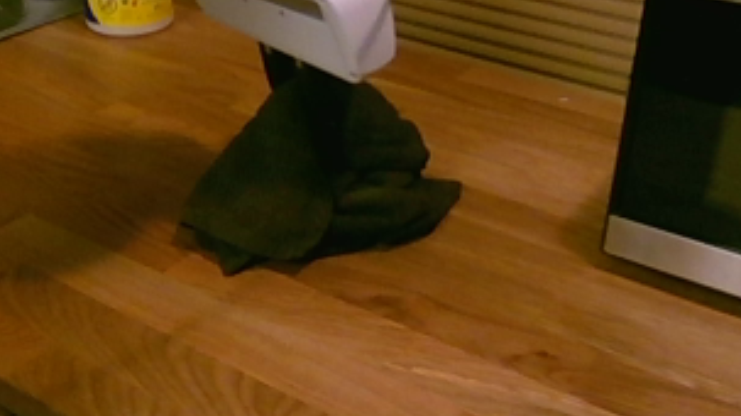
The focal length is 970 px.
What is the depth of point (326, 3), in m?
0.604
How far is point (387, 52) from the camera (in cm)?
63.0
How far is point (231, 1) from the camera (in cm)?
71.8
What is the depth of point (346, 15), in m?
0.603
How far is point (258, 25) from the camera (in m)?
0.703
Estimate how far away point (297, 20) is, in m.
0.656
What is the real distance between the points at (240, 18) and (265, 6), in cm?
4.2
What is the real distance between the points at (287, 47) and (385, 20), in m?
0.090
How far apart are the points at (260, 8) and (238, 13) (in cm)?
3.5
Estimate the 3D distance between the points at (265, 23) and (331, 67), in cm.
7.4
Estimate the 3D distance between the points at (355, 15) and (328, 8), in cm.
1.7
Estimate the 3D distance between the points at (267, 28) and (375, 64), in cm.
10.4
